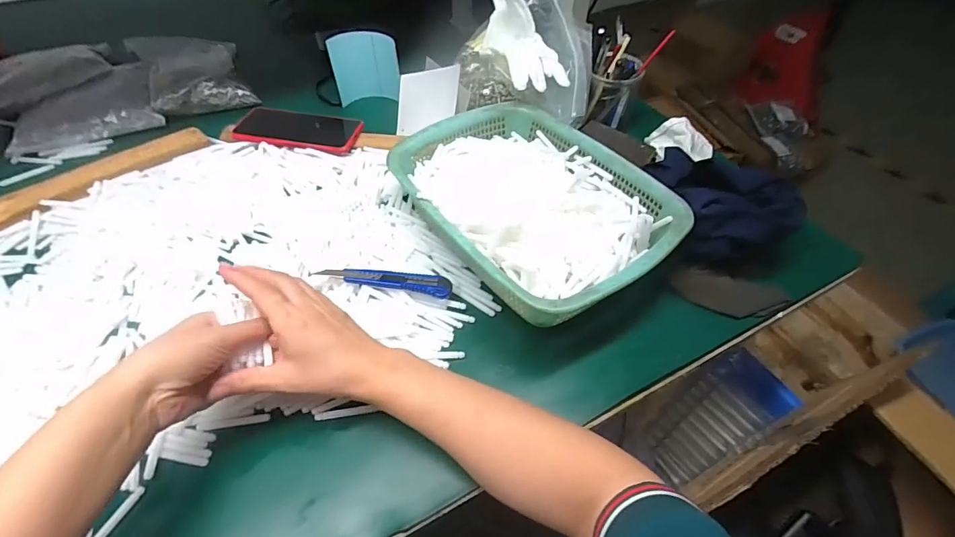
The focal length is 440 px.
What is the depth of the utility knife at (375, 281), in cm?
46.1
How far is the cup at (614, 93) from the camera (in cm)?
62.3
